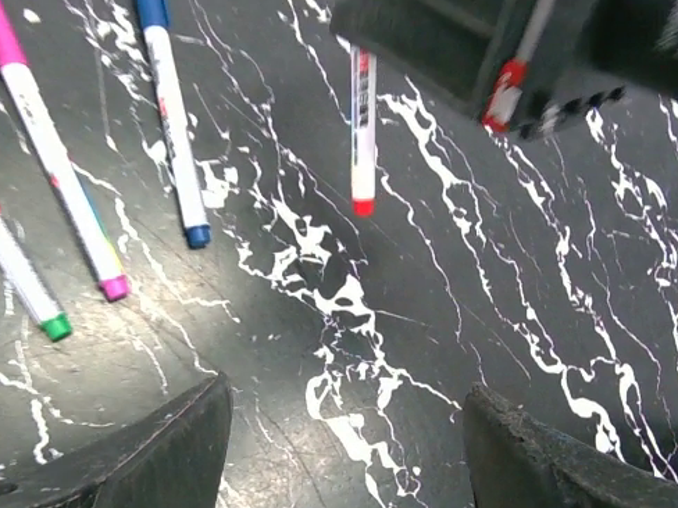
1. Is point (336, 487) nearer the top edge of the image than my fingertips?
no
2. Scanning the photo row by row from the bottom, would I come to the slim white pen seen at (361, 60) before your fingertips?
no
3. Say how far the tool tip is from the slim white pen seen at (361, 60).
roughly 14.1 cm
